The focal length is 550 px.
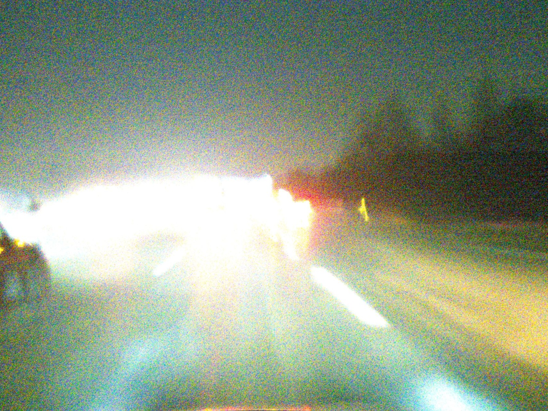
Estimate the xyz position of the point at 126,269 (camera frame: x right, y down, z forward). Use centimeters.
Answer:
(-344, 142, 1284)

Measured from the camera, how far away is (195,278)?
1170 centimetres

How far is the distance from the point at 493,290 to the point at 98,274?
8.12 m

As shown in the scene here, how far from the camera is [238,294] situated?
9.63 meters

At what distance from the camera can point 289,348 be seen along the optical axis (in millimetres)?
6178

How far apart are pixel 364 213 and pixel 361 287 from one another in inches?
2017

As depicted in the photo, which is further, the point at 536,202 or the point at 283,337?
the point at 536,202

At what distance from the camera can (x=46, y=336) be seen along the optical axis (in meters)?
6.44

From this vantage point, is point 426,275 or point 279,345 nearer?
point 279,345

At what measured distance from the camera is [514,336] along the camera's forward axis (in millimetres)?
6760

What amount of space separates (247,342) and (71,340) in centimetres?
199

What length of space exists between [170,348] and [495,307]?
529 cm

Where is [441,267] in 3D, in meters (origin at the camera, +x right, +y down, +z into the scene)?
(4.23, 1.50, 14.09)

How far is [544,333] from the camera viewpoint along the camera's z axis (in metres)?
7.03

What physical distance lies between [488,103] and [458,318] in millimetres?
39912

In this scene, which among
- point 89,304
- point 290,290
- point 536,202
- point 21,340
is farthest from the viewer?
point 536,202

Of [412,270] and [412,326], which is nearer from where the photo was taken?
[412,326]

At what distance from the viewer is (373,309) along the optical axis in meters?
8.33

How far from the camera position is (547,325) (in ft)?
24.4

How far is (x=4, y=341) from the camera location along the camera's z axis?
20.4ft

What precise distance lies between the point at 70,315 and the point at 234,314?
231 centimetres

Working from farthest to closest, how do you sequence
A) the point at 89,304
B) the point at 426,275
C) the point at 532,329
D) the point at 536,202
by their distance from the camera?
the point at 536,202, the point at 426,275, the point at 89,304, the point at 532,329

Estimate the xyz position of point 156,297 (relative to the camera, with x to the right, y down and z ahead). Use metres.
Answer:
(-1.96, 1.46, 9.15)
